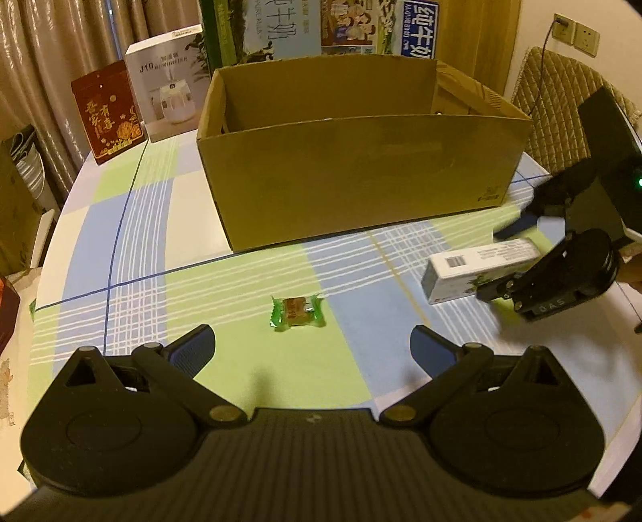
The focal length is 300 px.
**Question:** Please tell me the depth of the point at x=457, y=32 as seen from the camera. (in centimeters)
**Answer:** Measured from the camera, the point at x=457, y=32 is 58.7 centimeters away.

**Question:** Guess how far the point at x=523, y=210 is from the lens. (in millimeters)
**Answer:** The point at x=523, y=210 is at a depth of 238 millimeters.

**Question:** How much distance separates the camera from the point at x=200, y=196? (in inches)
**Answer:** The distance from the camera to the point at x=200, y=196 is 14.0 inches.

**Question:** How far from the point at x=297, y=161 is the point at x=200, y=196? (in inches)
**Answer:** The real-world distance between the point at x=200, y=196 and the point at x=297, y=161 is approximately 7.2 inches.

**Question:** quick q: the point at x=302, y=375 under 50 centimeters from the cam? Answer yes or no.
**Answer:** Yes

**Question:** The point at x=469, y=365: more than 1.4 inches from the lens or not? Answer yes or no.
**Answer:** Yes

